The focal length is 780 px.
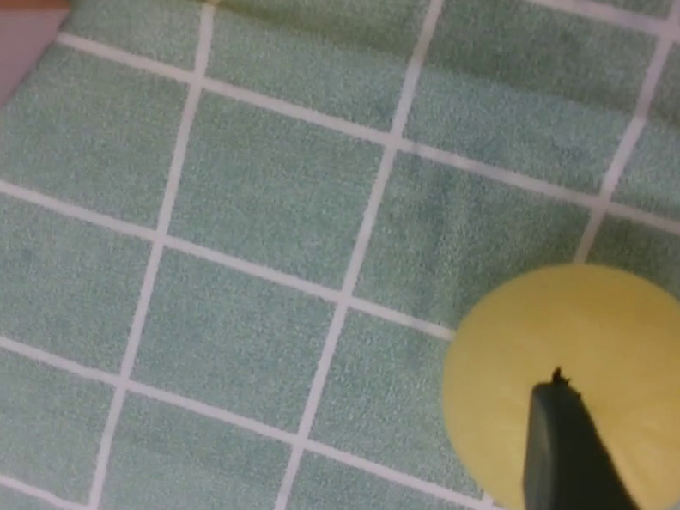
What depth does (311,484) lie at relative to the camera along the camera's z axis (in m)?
0.20

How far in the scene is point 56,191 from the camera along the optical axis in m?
0.20

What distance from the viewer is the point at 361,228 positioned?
0.609 feet

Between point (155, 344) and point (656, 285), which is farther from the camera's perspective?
point (155, 344)

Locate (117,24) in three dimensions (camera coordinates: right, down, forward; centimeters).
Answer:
(-5.3, -5.5, 18.6)

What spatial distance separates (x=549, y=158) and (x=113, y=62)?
10.5 cm

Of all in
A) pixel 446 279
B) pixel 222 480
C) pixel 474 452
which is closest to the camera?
pixel 474 452

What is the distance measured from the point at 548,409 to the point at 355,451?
0.10m

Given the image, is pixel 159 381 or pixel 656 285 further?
pixel 159 381

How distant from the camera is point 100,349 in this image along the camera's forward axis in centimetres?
20.4

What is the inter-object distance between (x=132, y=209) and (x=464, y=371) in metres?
0.09

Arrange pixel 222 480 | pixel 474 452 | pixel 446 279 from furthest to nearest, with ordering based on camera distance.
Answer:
pixel 222 480 > pixel 446 279 > pixel 474 452

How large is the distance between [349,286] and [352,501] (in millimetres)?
57

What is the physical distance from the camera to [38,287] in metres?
0.20

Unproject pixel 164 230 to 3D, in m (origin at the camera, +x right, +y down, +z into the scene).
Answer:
(-0.044, -0.006, 0.195)

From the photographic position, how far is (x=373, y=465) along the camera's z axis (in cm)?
19.8

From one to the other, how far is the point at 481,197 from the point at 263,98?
5.6 centimetres

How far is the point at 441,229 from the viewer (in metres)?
0.18

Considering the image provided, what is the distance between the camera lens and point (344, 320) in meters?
0.19

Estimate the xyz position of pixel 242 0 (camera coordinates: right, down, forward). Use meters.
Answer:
(-0.022, -0.059, 0.180)

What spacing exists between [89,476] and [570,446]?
0.16 meters

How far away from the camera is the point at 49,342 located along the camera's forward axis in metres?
0.21

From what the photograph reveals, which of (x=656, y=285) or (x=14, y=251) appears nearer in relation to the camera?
(x=656, y=285)
